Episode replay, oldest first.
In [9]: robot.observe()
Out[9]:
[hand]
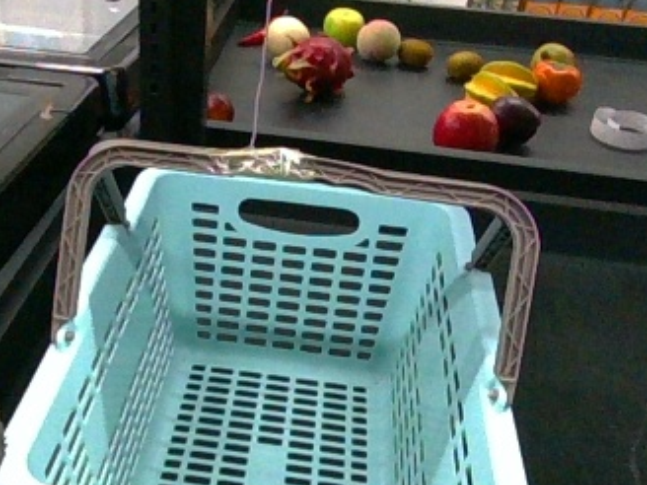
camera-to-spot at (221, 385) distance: 0.748 meters
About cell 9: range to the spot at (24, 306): 0.737 meters
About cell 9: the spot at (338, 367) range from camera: 0.780 meters
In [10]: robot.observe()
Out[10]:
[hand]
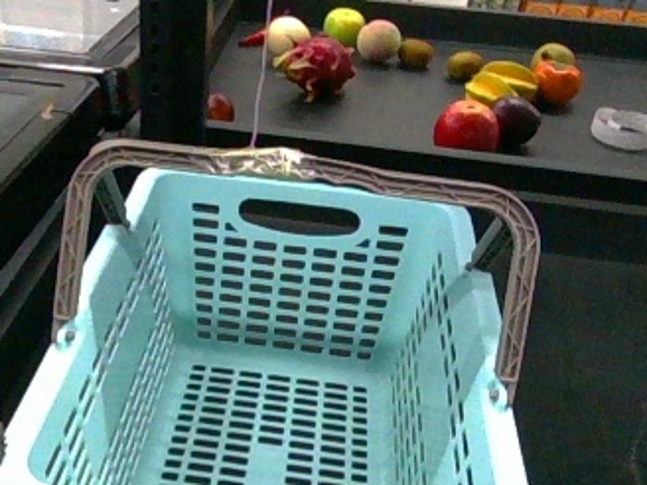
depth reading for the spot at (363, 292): 0.745 meters
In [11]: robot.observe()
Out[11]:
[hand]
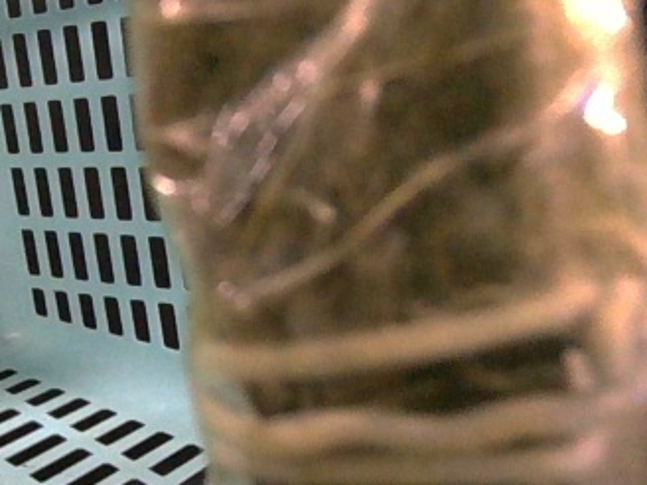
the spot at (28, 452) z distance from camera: 0.278 meters
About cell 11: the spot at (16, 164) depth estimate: 0.312 meters
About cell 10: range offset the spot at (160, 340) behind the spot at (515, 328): 0.240 meters
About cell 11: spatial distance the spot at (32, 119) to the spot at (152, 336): 0.100 meters
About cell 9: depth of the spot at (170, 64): 0.988 meters
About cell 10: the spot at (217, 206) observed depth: 0.712 meters
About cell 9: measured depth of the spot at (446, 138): 1.249 meters
